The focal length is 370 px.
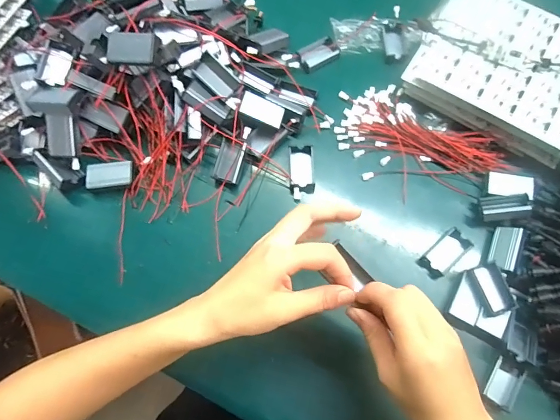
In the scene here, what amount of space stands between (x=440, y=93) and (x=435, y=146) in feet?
0.245

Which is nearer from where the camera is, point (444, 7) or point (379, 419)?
point (379, 419)

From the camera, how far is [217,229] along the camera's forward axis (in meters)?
0.428

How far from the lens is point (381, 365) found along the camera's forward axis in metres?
0.276

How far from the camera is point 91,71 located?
0.402 meters

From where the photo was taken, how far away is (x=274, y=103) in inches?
17.36

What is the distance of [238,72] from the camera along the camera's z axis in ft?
1.546

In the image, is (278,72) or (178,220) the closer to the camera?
(178,220)

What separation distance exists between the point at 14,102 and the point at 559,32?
2.203 ft

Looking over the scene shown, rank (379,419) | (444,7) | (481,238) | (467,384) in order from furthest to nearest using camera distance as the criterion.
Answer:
(444,7) > (481,238) > (379,419) > (467,384)

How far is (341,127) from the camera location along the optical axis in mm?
457

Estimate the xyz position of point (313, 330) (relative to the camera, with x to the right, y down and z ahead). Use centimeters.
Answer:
(3.7, 13.0, 40.1)

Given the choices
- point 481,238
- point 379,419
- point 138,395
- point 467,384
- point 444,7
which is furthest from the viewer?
point 138,395

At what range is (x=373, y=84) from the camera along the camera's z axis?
1.556 ft

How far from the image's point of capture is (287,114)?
17.58 inches

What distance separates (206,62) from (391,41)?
0.824ft

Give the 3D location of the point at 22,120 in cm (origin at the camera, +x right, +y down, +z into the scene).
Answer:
(-30.2, -10.7, 46.5)

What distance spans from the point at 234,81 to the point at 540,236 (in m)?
0.379

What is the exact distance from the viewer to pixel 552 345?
37.5 cm

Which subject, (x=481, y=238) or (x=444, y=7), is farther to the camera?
(x=444, y=7)

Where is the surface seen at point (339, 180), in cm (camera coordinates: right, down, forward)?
(7.3, -3.6, 44.4)

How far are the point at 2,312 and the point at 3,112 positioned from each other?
0.768 metres

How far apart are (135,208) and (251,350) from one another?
0.673 feet
